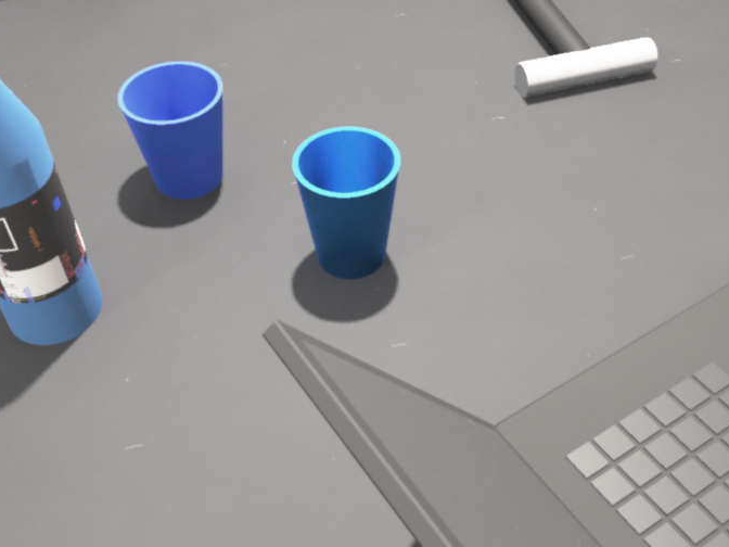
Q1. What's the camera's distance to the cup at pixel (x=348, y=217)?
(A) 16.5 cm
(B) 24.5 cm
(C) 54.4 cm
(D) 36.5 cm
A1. (C)

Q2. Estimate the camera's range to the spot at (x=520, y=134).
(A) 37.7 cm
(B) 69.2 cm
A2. (B)

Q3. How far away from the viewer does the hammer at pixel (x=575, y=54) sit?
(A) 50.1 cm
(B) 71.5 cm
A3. (B)

